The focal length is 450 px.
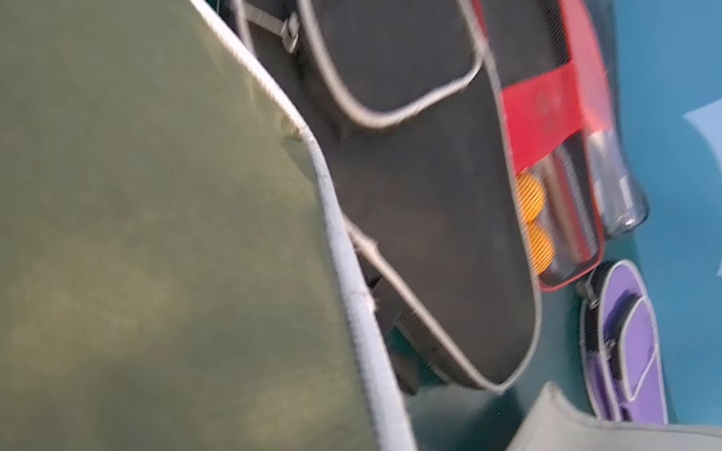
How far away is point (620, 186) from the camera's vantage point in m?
0.512

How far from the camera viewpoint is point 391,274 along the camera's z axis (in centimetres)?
22.1

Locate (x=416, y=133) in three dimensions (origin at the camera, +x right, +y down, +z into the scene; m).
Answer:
(0.029, -0.044, 0.249)

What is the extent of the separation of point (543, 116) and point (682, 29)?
36.5 cm

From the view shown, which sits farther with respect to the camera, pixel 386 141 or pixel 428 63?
pixel 428 63

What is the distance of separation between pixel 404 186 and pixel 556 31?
280mm

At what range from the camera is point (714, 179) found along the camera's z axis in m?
0.610

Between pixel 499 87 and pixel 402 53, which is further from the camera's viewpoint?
pixel 499 87

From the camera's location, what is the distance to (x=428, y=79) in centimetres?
25.9

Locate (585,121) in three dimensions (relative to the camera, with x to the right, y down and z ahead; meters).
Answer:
(0.215, -0.090, 0.450)

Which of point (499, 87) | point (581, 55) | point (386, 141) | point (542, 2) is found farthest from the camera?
point (581, 55)

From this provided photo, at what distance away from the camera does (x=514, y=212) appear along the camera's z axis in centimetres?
30.5

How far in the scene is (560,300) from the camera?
0.433 m

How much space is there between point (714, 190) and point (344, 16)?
2.035 ft

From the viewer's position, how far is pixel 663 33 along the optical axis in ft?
2.005

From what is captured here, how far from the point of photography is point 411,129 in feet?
0.811

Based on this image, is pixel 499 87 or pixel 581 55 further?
pixel 581 55

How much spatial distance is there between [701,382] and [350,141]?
0.741 m

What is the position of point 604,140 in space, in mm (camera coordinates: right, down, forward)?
(261, -82, 500)

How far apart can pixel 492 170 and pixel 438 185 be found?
0.058 meters

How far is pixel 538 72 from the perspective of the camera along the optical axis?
384 mm

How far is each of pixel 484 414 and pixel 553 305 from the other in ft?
0.504

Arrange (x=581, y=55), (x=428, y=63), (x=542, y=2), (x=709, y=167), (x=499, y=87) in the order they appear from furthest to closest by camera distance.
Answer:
1. (x=709, y=167)
2. (x=581, y=55)
3. (x=542, y=2)
4. (x=499, y=87)
5. (x=428, y=63)
